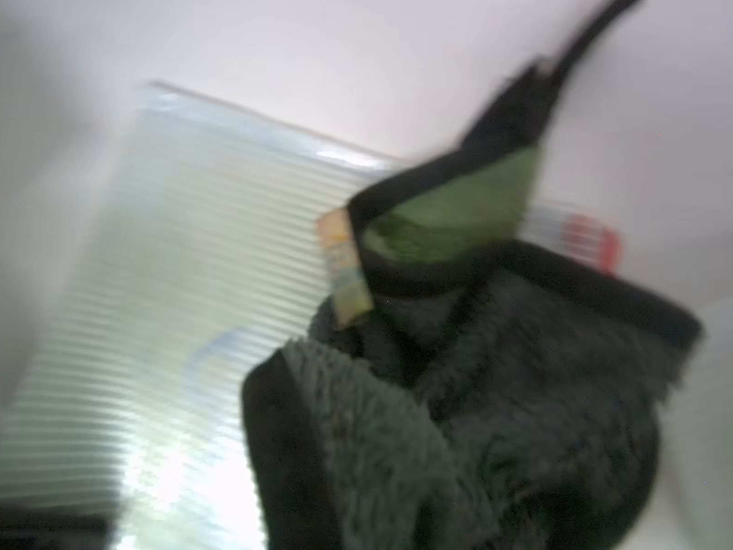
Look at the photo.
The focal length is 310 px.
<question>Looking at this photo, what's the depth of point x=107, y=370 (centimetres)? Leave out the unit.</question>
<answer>11.5</answer>
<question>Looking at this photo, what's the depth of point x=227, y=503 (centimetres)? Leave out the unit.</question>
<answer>11.1</answer>
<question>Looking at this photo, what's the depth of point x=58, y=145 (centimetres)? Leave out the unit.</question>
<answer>12.0</answer>
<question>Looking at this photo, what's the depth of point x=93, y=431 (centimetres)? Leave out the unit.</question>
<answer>11.5</answer>
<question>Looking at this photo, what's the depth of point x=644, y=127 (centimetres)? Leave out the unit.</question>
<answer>10.7</answer>
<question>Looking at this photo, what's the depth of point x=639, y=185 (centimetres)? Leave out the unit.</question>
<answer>10.7</answer>
